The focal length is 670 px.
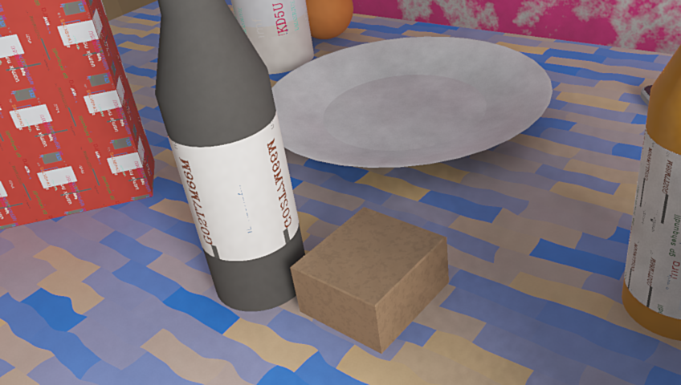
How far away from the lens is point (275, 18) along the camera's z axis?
0.669 m

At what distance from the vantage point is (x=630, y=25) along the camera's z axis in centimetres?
83.8

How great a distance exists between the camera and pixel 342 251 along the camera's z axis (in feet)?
1.249

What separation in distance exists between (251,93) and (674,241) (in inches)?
8.46

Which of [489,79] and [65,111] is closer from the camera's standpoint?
[65,111]

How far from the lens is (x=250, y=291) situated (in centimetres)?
39.2

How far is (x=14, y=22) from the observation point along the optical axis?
0.437m

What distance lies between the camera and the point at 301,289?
38.0cm

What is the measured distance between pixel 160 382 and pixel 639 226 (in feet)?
0.866

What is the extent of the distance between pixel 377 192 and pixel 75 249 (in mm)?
223

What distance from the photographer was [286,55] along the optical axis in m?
0.692

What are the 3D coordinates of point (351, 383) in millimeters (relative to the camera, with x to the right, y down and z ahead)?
(6, 100, 346)

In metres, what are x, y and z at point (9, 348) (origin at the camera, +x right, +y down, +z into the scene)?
(-0.200, 0.094, 0.402)

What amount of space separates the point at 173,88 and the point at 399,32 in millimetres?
470

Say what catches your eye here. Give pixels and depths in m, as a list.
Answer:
- plate [409,101]: 0.598 m
- box [372,277]: 0.359 m

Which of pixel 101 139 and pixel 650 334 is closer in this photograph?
pixel 650 334

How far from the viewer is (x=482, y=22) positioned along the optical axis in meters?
0.965
